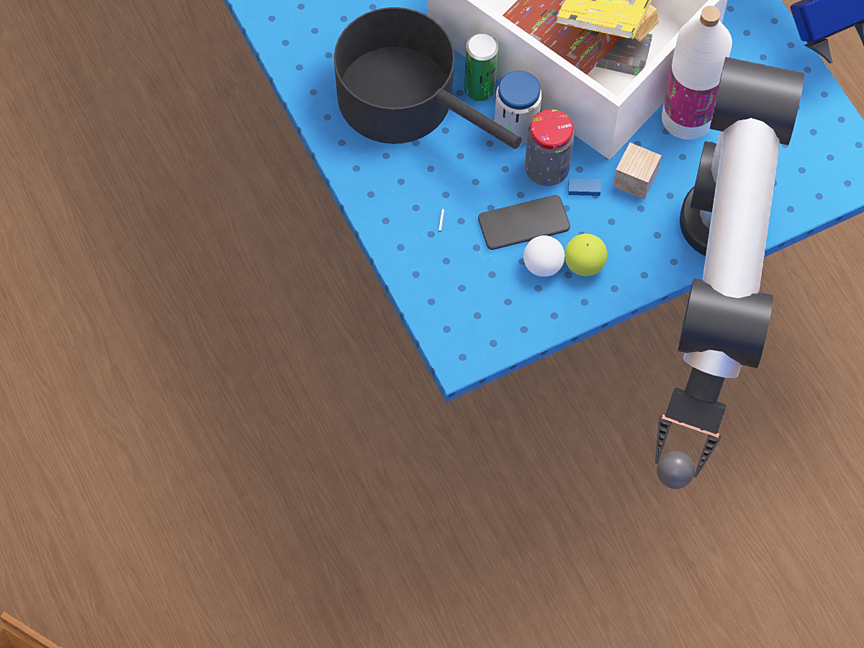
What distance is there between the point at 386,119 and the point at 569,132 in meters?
0.306

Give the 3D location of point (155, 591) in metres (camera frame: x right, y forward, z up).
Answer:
(-0.503, 4.076, -0.486)

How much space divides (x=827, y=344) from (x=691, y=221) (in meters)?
0.761

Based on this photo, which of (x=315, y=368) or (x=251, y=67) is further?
(x=251, y=67)

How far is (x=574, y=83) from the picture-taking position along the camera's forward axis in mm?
3648

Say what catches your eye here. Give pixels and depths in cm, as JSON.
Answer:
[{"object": "jar", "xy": [518, 102], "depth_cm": 365.5}, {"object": "ball", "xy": [675, 469], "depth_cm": 331.2}]

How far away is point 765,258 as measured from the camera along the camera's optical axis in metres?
4.396

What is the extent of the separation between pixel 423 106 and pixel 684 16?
0.505 m

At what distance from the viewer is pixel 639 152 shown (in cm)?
369.7

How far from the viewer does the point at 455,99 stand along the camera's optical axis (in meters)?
3.662

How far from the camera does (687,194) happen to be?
3693mm

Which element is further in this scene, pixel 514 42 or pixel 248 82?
pixel 248 82

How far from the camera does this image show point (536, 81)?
3.673m

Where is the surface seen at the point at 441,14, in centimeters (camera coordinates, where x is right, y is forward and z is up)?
(1.6, 378.6, 52.3)

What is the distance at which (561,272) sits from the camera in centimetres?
366.1

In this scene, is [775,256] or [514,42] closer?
[514,42]

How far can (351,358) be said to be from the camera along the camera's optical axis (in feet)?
14.070

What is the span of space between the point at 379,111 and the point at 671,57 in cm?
48.7
